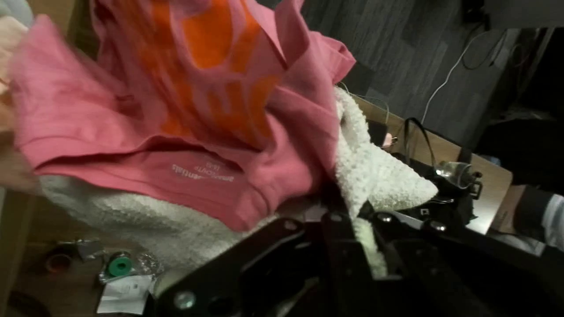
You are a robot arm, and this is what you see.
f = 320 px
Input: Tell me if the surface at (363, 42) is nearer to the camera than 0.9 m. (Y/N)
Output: N
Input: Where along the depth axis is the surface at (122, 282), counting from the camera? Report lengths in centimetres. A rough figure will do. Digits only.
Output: 74
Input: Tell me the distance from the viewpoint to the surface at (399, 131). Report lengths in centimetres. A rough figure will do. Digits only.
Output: 96
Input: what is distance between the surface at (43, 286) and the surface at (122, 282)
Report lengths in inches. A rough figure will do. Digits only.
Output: 6
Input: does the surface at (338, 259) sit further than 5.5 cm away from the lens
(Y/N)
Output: Y
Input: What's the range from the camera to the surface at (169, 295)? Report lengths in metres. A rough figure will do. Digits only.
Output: 0.09
